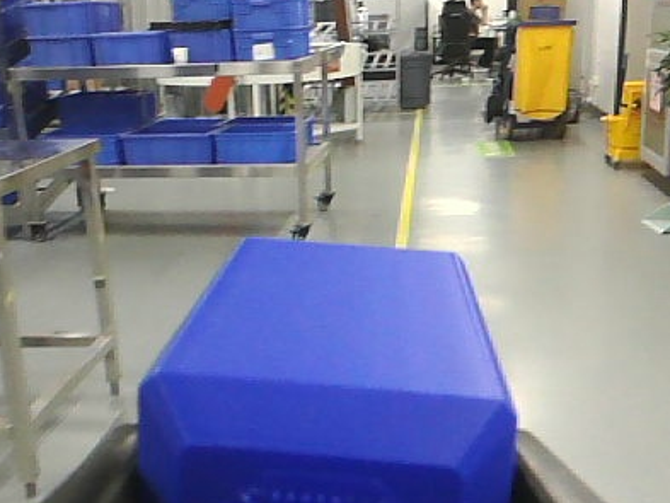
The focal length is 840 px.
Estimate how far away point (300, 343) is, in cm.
10.7
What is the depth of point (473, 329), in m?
0.115
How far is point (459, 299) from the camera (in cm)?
12.9
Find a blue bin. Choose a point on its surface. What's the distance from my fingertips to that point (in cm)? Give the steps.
Where the fingertips would meet: at (329, 488), depth ≈ 12.0 cm
Blue bin: at (328, 391), depth ≈ 9.6 cm
Ahead = object depth - fingertip depth = 9.6 - 12.0 = -2.4 cm
Right of the fingertips ≈ 0.0 cm
Down from the fingertips ≈ -1.7 cm
Distance = √(ahead² + right² + down²) = √((-2.4)² + 0.0² + (-1.7)²) = 2.9 cm
